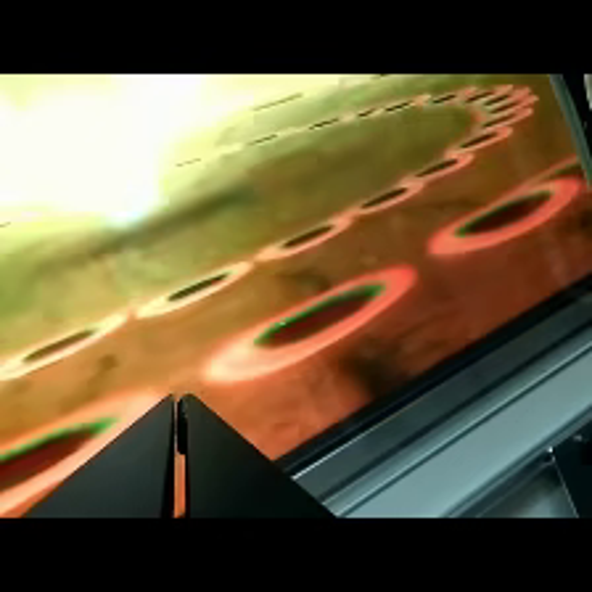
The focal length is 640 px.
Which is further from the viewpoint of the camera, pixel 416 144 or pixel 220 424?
pixel 416 144

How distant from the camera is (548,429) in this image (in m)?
0.548

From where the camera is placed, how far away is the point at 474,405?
1.728 ft

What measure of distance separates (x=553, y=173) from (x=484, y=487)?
28.5 cm

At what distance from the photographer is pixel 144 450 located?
123 millimetres

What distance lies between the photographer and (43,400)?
42.4 centimetres

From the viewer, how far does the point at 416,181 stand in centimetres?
52.4

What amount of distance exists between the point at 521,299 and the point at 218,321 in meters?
0.271

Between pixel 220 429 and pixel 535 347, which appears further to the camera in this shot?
pixel 535 347

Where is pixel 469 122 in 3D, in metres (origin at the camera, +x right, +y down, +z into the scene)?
(0.165, -0.157, 0.543)

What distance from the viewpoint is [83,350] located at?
0.432m

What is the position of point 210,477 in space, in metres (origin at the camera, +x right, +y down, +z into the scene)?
(-0.012, 0.030, 0.113)

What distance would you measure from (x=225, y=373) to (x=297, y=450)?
80mm

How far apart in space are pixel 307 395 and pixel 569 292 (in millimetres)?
267

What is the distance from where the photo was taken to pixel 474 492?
51.9 cm

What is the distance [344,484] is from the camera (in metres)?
0.486

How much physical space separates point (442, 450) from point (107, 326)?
0.282 meters

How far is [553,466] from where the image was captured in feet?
1.793

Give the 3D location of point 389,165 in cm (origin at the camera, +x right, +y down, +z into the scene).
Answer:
(9.2, -11.5, 51.6)

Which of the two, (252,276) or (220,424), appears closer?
(220,424)

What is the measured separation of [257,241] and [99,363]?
14.4cm
